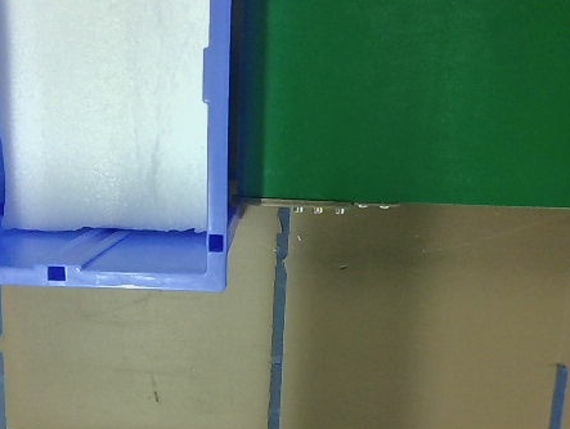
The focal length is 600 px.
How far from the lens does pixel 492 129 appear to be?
406 mm

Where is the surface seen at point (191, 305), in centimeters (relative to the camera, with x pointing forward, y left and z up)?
(49.5, 7.9, -7.7)

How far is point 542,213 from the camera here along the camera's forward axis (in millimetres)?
492

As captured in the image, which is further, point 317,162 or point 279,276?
point 279,276

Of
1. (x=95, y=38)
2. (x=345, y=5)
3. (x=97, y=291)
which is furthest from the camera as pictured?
(x=97, y=291)

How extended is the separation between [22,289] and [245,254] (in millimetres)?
191

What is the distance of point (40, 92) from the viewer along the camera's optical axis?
43.6 centimetres

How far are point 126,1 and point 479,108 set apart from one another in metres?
0.26

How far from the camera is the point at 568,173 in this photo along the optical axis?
16.17 inches

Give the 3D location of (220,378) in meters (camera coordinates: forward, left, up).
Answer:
(0.503, 0.055, -0.140)

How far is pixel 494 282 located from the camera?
1.635 ft

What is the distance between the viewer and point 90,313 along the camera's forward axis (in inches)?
19.42

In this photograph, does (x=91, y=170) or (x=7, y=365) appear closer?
(x=91, y=170)

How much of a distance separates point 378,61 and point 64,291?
30.9 cm

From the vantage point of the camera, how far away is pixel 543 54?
0.40 meters

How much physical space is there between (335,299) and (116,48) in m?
0.26

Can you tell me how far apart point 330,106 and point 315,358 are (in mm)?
219

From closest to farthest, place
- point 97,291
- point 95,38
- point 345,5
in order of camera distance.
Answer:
point 345,5 < point 95,38 < point 97,291

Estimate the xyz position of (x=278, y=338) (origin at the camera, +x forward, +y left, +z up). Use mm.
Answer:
(500, 5, -104)

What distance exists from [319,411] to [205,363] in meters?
0.11

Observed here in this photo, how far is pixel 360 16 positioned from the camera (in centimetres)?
39.5

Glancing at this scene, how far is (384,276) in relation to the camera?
0.49m
